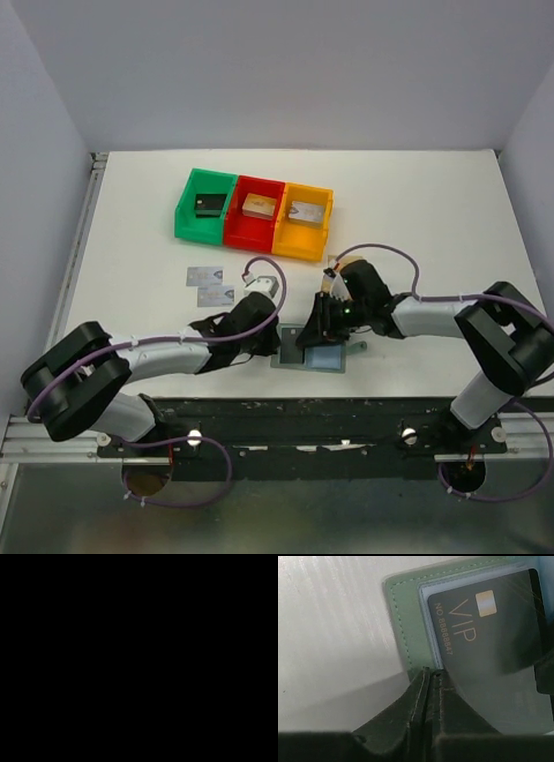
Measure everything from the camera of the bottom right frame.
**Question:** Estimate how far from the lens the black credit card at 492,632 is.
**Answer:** 15.4 centimetres

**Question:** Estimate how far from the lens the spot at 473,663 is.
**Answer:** 15.6 centimetres

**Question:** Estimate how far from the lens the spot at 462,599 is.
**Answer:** 14.8 centimetres

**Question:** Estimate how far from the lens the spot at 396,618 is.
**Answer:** 14.5 centimetres

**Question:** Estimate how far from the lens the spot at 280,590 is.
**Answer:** 13.1 centimetres

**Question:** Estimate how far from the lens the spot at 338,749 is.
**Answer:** 3.4 centimetres

